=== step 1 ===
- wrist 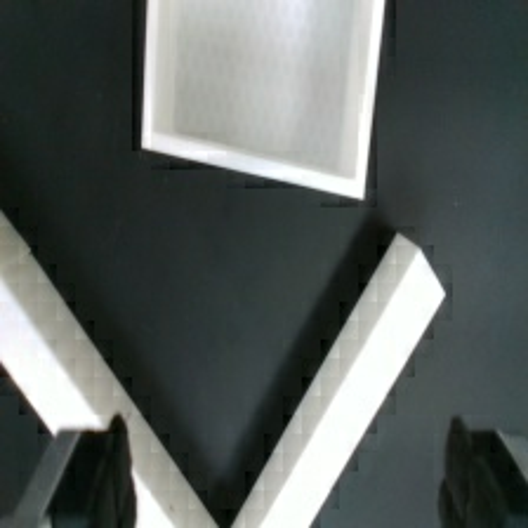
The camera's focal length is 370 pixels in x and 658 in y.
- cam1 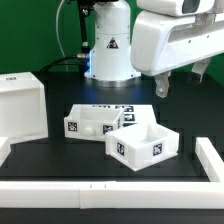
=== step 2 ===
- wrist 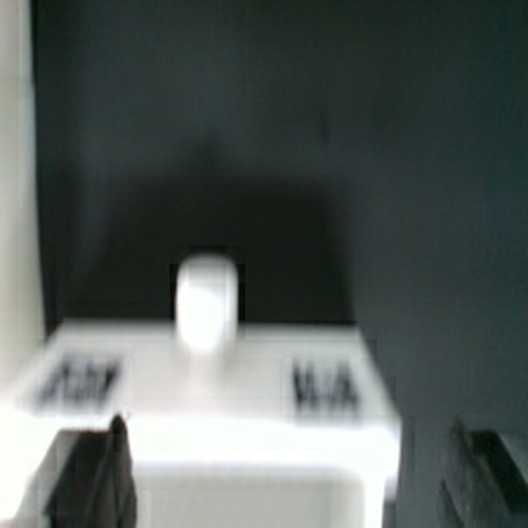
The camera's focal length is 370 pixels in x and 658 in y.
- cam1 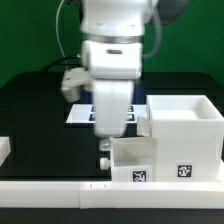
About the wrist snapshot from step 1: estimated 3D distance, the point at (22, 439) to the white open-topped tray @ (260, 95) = 18.2 cm.
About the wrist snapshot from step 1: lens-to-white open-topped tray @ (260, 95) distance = 20.9 cm.
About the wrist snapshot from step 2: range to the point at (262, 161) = 13.5 cm.
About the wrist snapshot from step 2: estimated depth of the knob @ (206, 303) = 12.1 cm.
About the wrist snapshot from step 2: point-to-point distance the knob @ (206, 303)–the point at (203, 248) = 2.0 cm.
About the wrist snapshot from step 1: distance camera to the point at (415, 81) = 21.2 cm.
